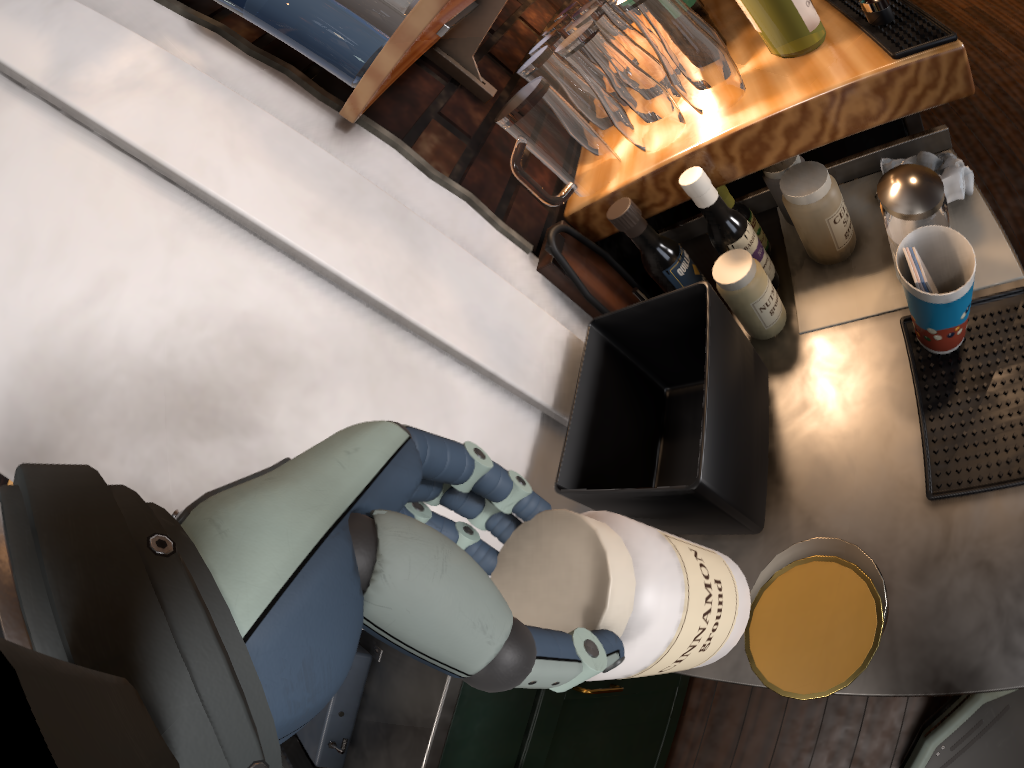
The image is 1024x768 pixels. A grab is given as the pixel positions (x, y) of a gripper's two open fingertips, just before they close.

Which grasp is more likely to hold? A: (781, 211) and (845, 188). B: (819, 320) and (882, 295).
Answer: A

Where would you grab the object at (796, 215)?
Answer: [[782, 215], [846, 187]]

